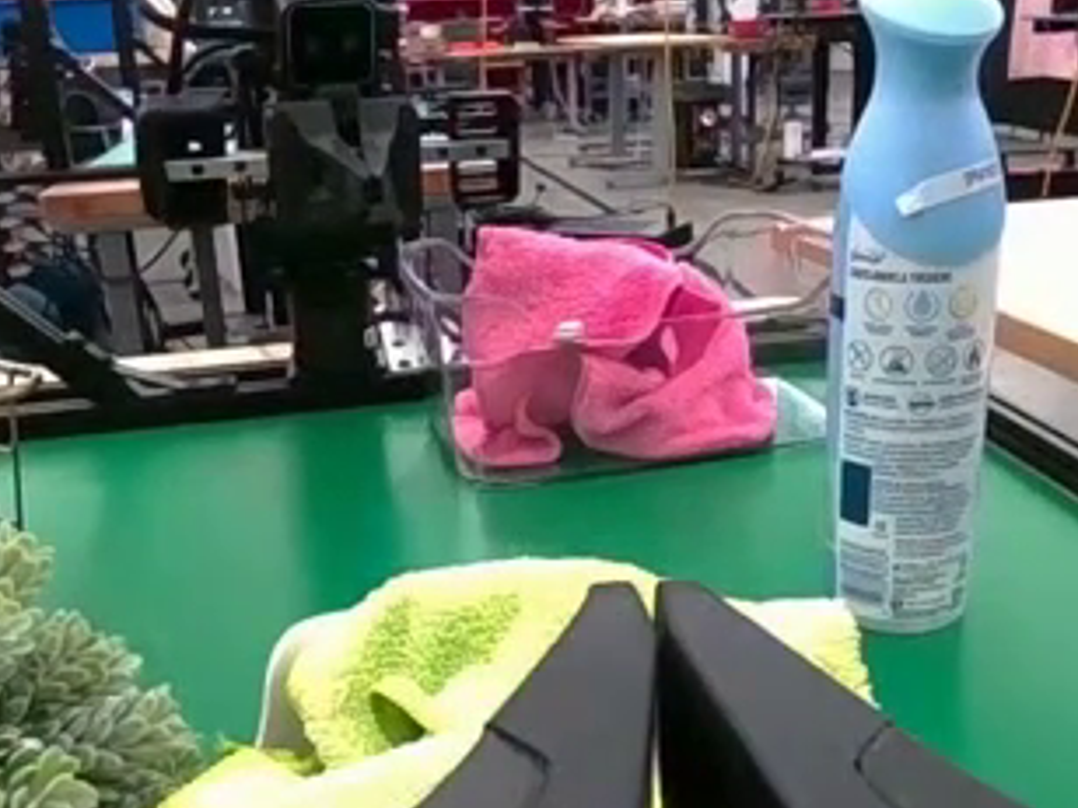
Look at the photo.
**Question:** In this wrist-camera shot, is the towel at column 411, row 666 to the right or the left of the white care label at column 918, row 306?
**Answer:** left

**Question:** vertically in the picture, does the spray bottle at column 925, row 176 go down or up to reach the white care label at column 918, row 306?
**Answer:** down

**Question:** relative to the spray bottle at column 925, row 176, is the towel at column 411, row 666 down or up in the photo
**Answer:** down

